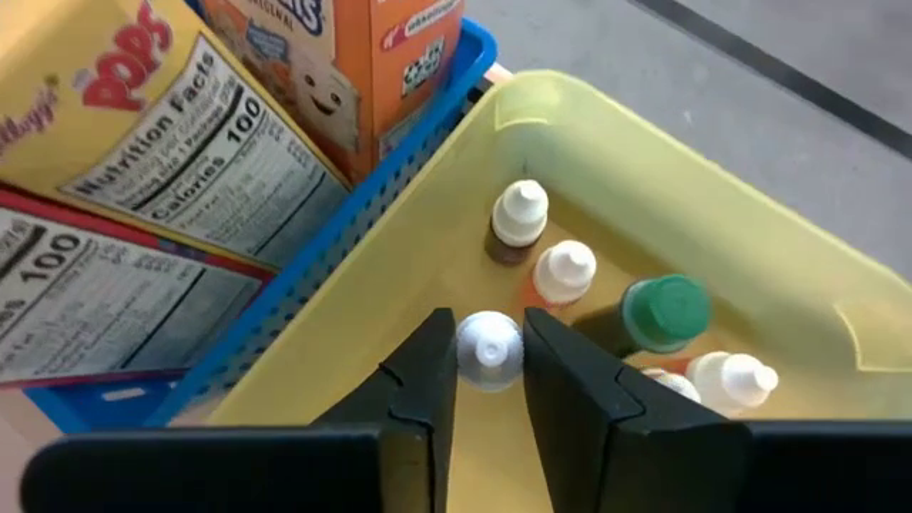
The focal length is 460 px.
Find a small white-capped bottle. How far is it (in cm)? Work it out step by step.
Position in the image: (489, 335)
Opposite edges: (489, 311), (489, 391)
Span in the image = 391 − 311 = 80 px
Actual span ≈ 1.7 cm
Distance = focal length × actual span ÷ span in the image = 460 × 1.7 ÷ 80 = 9.8 cm
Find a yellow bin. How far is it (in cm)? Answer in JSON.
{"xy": [812, 305], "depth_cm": 12.5}
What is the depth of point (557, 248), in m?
0.136
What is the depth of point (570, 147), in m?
0.140
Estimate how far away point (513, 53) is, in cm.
124.4
